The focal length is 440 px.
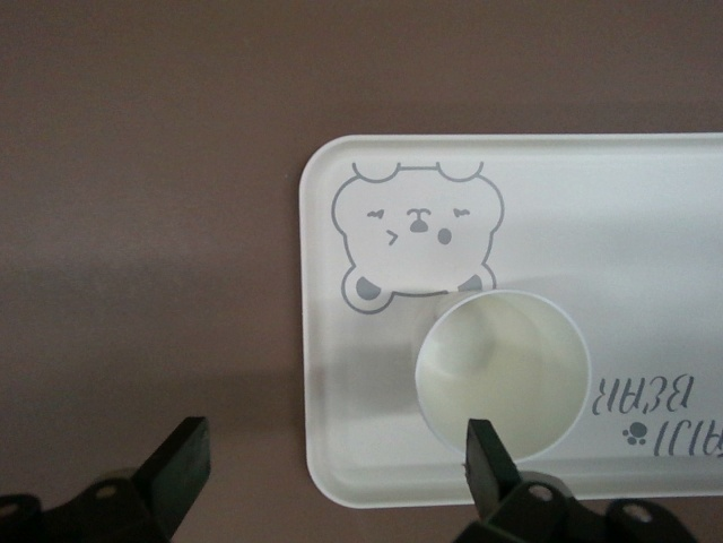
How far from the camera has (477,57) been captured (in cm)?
25.9

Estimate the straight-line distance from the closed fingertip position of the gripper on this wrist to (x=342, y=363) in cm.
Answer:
10.3

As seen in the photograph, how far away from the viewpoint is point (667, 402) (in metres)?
0.276

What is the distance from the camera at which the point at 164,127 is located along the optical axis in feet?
0.844

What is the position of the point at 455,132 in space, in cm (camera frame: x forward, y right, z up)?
(26.2, 5.4, 8.6)

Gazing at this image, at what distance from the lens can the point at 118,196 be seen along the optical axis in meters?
0.259

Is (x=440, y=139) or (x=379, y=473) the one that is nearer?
(x=440, y=139)

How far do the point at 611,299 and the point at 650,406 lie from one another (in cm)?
7.4

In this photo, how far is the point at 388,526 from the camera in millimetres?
278

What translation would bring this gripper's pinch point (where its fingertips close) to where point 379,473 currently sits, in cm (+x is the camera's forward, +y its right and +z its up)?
(10.7, 1.9, -6.0)

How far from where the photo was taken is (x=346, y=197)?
10.23 inches

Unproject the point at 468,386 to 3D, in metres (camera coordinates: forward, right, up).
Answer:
(0.270, 0.064, -0.068)

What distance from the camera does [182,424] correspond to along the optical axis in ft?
0.469

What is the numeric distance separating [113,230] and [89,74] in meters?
0.092

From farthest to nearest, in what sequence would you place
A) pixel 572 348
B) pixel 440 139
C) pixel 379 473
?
pixel 379 473 → pixel 440 139 → pixel 572 348

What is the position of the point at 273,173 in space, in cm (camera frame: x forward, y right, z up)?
(26.1, -5.4, 6.1)

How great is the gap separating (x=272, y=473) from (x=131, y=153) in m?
0.213

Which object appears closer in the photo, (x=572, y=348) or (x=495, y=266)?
(x=572, y=348)

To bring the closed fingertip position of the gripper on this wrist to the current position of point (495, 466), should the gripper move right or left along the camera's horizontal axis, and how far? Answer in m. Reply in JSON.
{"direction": "right", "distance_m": 0.046}

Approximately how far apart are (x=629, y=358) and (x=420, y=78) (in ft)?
0.708

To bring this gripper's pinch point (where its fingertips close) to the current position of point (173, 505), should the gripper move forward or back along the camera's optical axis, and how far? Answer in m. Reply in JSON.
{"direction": "back", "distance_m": 0.040}

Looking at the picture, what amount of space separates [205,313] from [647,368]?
27.8cm

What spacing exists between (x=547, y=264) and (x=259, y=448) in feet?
0.694

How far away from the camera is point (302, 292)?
255 mm

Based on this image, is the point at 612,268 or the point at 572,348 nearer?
the point at 572,348

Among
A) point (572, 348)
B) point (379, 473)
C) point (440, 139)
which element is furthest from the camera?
point (379, 473)

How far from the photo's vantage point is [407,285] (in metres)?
0.265
